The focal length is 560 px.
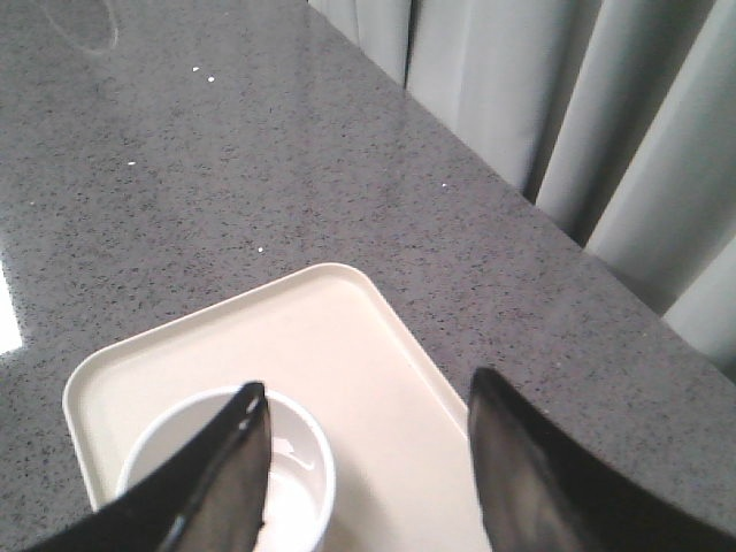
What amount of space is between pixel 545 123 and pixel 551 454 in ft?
1.54

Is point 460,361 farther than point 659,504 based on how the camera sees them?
Yes

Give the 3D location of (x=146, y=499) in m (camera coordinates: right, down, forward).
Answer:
(-0.028, 0.030, 0.073)

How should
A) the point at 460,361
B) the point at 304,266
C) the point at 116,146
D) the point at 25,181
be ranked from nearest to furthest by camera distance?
the point at 460,361, the point at 304,266, the point at 25,181, the point at 116,146

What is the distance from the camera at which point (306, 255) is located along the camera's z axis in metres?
0.46

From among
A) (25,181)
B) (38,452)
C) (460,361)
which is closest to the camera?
(38,452)

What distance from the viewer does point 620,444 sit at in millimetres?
374

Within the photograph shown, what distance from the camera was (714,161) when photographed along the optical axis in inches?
15.92

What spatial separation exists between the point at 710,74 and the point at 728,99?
23 millimetres

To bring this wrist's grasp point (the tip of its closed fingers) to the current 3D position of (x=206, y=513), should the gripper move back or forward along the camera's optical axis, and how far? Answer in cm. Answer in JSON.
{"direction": "back", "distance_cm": 4.6}

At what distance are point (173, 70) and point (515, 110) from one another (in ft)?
1.22

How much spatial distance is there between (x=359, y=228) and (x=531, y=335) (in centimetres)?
16.7

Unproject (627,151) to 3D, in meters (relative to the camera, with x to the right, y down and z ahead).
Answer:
(0.215, -0.091, 0.466)

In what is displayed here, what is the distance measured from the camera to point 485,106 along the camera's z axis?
0.53 meters

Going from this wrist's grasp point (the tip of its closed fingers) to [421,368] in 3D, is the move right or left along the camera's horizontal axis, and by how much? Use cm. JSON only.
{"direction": "right", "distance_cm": 3.7}

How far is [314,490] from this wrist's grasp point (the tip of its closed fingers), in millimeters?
232

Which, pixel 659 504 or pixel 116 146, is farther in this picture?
pixel 116 146

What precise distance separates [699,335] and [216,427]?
0.44 metres

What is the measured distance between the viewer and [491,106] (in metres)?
0.52

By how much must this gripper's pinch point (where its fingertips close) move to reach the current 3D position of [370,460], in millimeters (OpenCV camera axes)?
(1, 91, 236)

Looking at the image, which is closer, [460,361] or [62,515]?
[62,515]

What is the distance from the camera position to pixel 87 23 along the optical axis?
67.7cm

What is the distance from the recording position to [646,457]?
37.0 centimetres

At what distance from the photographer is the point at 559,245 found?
19.37 inches

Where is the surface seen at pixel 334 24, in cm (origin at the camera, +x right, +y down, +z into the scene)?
(-3.8, -29.9, 71.7)

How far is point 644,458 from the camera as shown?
1.211 ft

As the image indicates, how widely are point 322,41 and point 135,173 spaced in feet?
0.99
